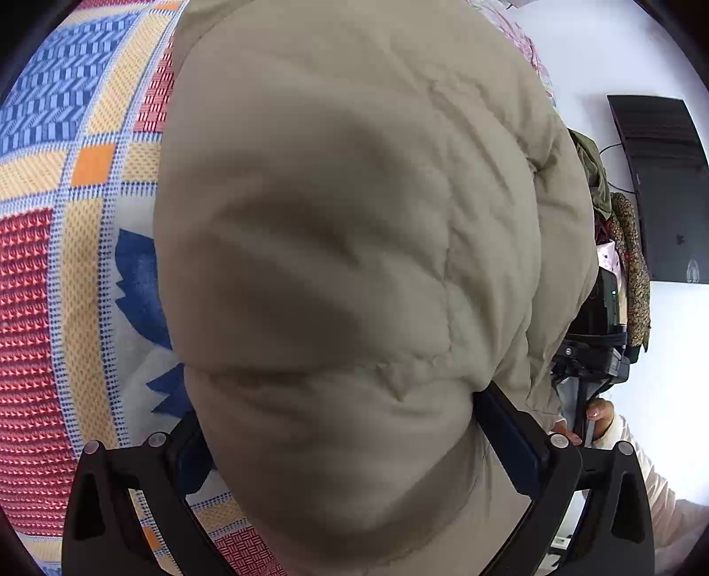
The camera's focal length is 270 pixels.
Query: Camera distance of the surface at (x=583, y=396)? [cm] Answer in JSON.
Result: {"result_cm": 18.9}
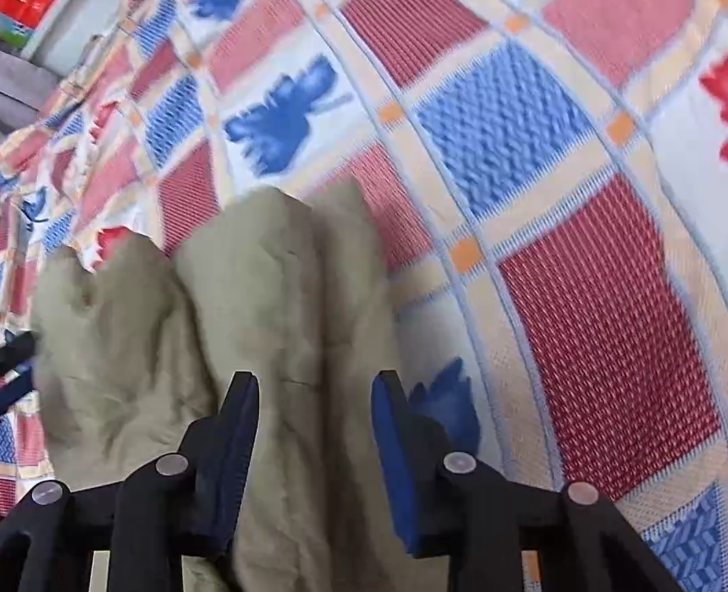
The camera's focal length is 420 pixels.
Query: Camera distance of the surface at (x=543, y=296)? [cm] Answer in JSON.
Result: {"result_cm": 21.4}
